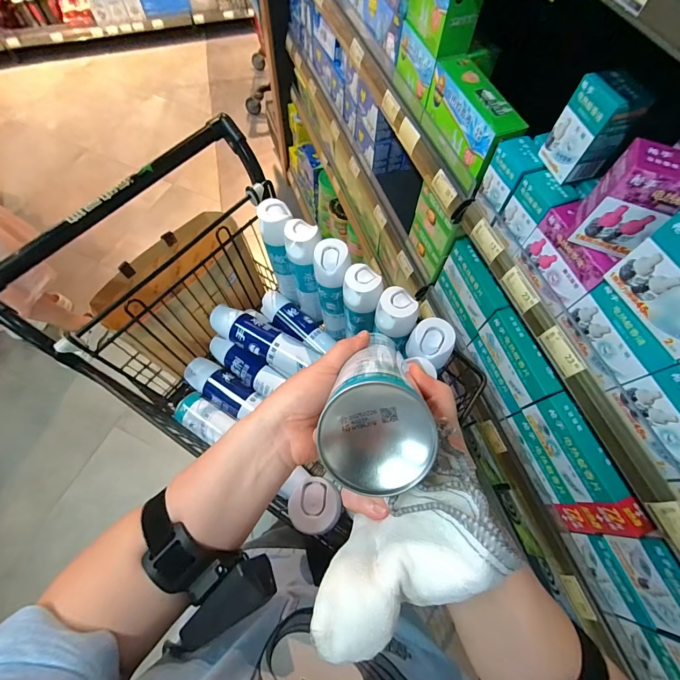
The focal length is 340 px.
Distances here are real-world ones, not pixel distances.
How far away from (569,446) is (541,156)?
433 mm

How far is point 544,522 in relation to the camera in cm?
65.7

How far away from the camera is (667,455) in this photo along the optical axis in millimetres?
388

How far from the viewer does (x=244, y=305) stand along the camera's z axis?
77.7 cm

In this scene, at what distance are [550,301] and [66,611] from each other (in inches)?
23.27

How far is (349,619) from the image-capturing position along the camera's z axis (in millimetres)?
173

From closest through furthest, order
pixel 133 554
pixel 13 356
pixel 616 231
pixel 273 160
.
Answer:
pixel 133 554 → pixel 616 231 → pixel 13 356 → pixel 273 160

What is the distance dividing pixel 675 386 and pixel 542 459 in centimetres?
31.1

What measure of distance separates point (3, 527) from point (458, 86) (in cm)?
197.2

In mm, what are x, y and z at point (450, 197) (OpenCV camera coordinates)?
(198, -254, 608)

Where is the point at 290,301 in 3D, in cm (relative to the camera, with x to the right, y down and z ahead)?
(-11.4, -8.8, 78.3)

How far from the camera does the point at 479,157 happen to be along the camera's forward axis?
1.768 feet

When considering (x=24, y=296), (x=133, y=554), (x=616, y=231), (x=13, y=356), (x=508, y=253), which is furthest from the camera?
(x=13, y=356)

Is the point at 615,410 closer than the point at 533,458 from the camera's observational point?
Yes

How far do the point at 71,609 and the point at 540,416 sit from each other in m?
0.631

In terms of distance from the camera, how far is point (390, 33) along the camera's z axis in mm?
681

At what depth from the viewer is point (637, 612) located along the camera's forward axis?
0.519 meters

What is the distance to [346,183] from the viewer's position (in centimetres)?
119.1

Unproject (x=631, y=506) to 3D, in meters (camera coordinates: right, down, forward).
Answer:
(0.417, 0.238, 0.488)

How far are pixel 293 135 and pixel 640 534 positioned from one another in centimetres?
191.4

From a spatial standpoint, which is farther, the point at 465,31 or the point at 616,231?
the point at 465,31

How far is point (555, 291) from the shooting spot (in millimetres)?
470
